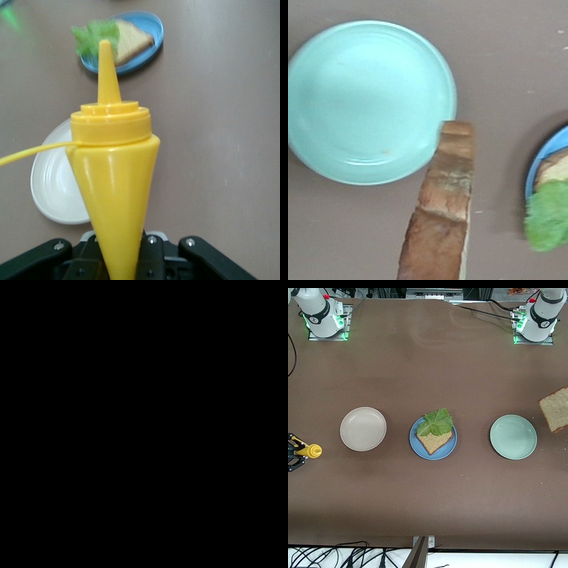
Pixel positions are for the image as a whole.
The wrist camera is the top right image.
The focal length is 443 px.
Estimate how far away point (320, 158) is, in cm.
52.2
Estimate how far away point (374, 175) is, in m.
0.554
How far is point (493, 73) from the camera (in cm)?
56.8
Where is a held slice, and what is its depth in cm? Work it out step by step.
Position in the image: (440, 225)
Edge pixels: (399, 258), (461, 268)
Size in the image = √((461 − 399)² + (268 − 258)²) = 63 px
Real size ≈ 1.8 cm
Distance = focal length × real size ÷ size in the image = 443 × 1.8 ÷ 63 = 12.7 cm
